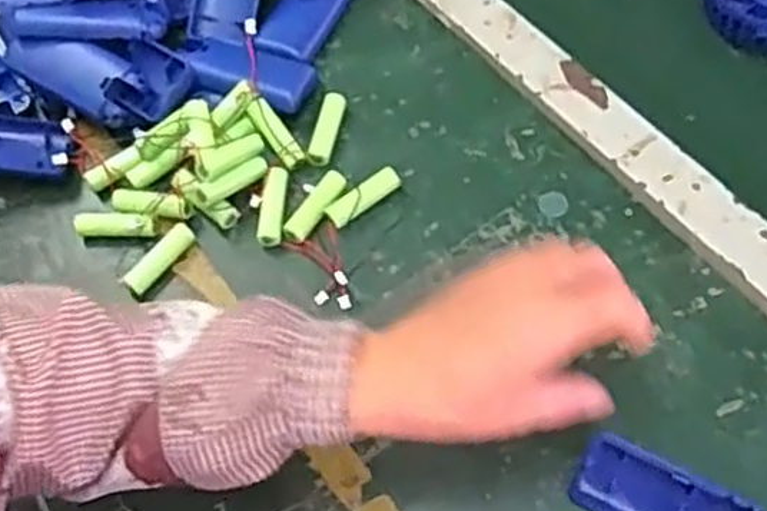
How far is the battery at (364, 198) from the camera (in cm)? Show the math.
Endpoints: (330, 222), (397, 173)
Physical size ≈ 5.1 cm
Size in the image = sqrt((397 - 330)^2 + (222 - 173)^2) = 83 px
Focal length ≈ 910 px
Depth = focal length * physical size / size in the image = 910 * 5.1 / 83 = 55.9 cm
